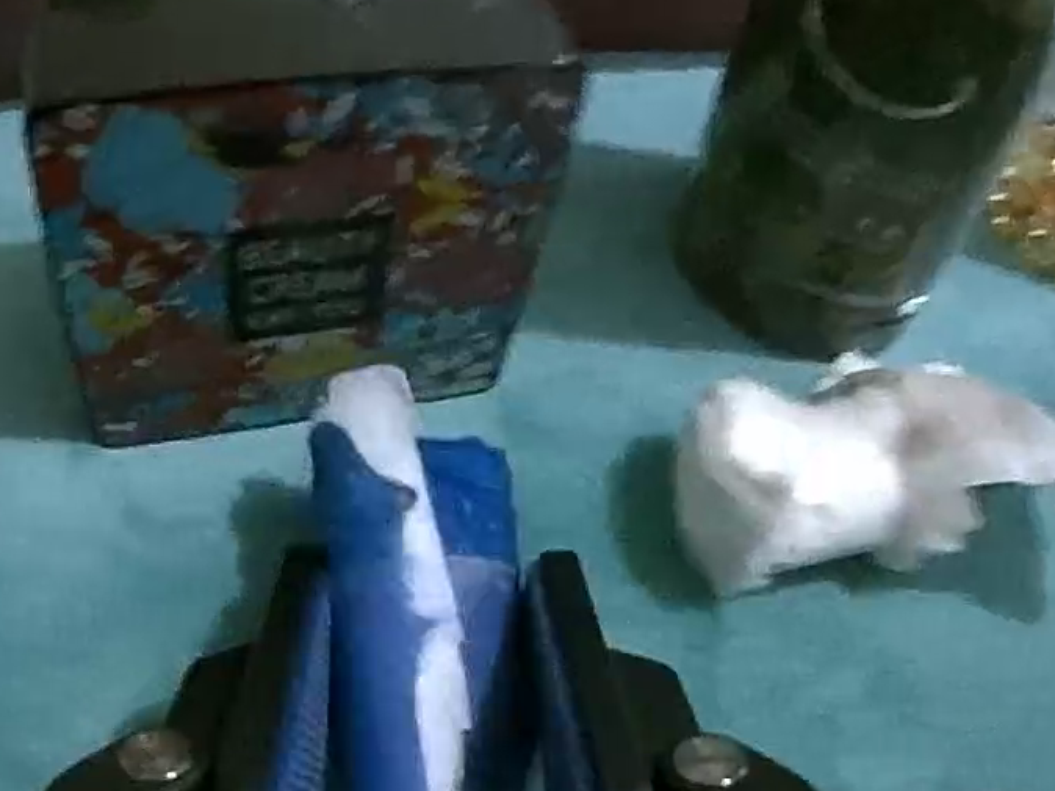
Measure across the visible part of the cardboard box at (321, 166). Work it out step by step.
Real size ≈ 6.6 cm
Edges: (37, 202), (570, 135)
Size in pixels = √((570 - 37)² + (202 - 135)²) = 537 px
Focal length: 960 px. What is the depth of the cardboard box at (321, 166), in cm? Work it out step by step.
Distance = focal length · real size / size in pixels = 960 · 6.6 / 537 = 11.8 cm
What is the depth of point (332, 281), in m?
0.129
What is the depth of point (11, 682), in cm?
11.5
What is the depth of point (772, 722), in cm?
12.6
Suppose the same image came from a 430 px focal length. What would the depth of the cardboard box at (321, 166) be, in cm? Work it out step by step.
Distance = focal length · real size / size in pixels = 430 · 6.6 / 537 = 5.3 cm
